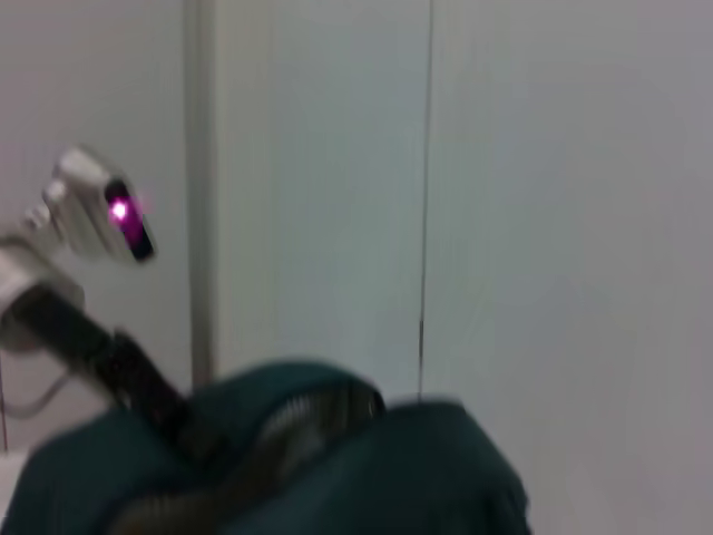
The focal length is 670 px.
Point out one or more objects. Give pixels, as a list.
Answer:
- bag [368, 467]

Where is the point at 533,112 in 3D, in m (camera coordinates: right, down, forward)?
(0.132, -0.123, 0.528)

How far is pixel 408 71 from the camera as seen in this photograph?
668mm

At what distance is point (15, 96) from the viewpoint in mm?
1240

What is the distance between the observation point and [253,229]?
1.070 m

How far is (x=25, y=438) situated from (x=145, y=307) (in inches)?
15.68

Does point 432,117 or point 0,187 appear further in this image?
point 0,187

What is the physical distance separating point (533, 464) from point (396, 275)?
0.241 meters

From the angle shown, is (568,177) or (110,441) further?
(568,177)

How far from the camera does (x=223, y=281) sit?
1.227m

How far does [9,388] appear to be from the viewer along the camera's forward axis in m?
1.415

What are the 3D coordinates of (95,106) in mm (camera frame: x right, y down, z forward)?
(-499, -305, 1266)

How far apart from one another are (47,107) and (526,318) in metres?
1.057

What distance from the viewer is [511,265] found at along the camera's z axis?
0.562 m

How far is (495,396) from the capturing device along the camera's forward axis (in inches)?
23.41

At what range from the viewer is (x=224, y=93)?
1.142m

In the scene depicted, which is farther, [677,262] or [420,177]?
[420,177]

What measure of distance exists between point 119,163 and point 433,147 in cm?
85.2
